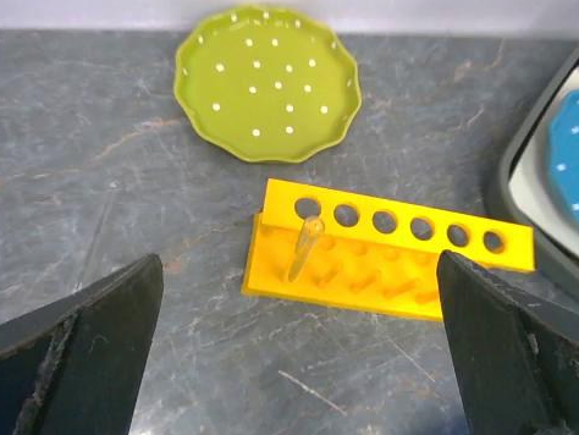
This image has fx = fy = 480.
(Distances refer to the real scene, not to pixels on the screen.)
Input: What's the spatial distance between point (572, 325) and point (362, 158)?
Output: Roughly 16.9 in
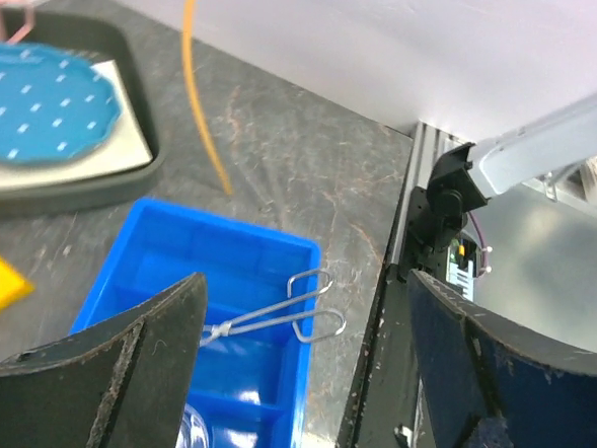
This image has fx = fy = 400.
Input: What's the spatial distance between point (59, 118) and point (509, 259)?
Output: Roughly 26.6 in
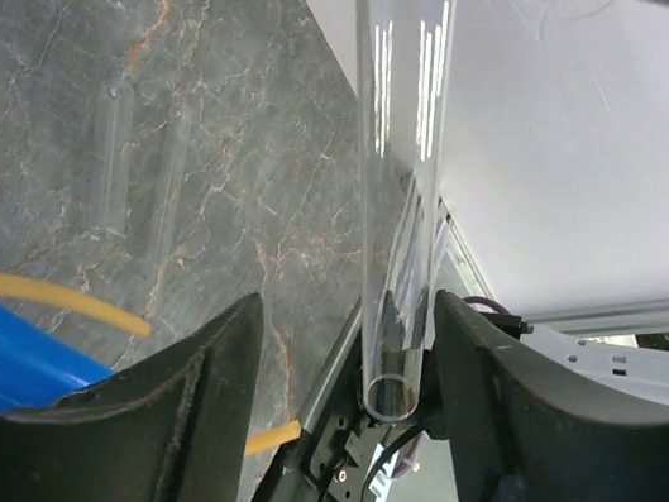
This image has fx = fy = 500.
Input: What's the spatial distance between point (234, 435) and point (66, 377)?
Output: Roughly 3.9 in
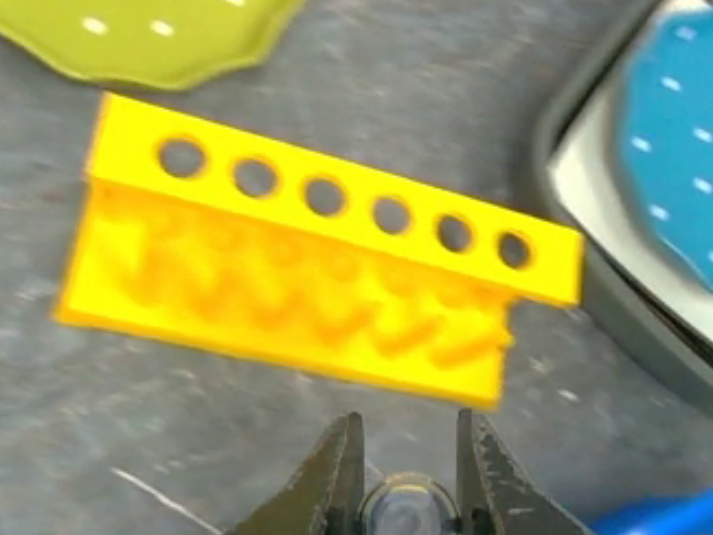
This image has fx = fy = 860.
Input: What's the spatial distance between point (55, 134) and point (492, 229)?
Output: Roughly 8.9 in
